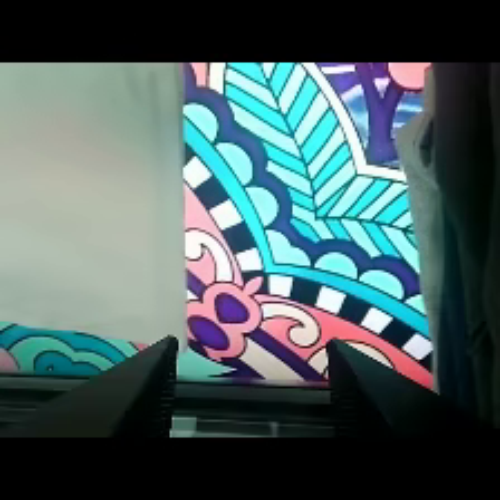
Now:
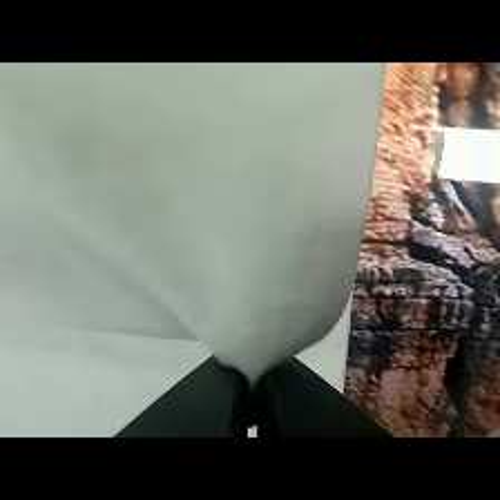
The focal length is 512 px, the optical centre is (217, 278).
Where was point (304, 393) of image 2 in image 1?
on the gripper
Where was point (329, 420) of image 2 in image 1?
on the gripper
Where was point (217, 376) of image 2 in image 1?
on the gripper
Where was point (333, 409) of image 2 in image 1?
on the gripper
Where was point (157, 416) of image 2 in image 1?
on the gripper
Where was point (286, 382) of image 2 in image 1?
on the gripper
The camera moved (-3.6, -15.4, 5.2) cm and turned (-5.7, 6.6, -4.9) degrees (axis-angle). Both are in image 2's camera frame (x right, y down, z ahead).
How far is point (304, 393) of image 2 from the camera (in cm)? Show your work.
Same point in image 1: it moves with the camera, so can't triangulate
Depth by eye: about 12.1 cm
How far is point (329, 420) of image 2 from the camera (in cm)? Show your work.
Same point in image 1: it moves with the camera, so can't triangulate
Depth by eye: about 10.7 cm
